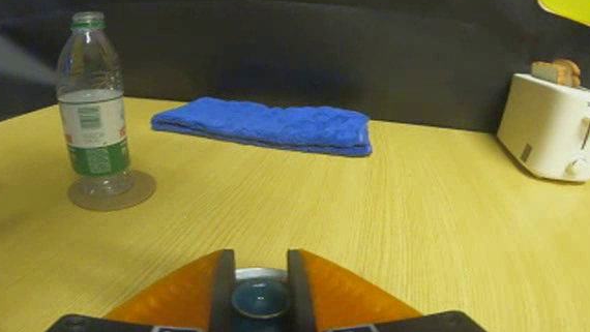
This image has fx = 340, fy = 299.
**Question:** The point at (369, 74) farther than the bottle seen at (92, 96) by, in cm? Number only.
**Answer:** 32.8

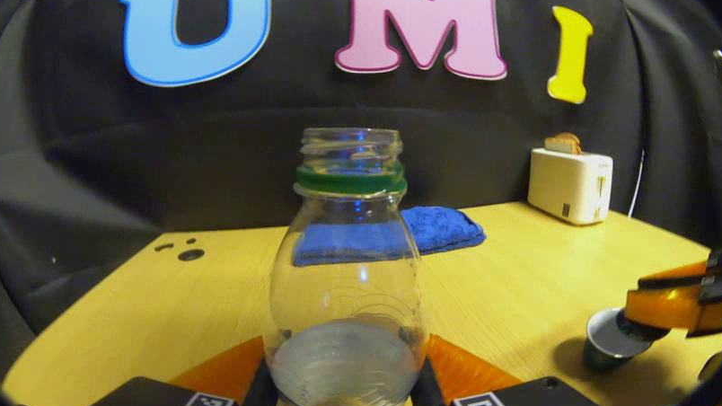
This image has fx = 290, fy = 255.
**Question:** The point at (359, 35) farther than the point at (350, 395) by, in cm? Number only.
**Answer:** 34.3

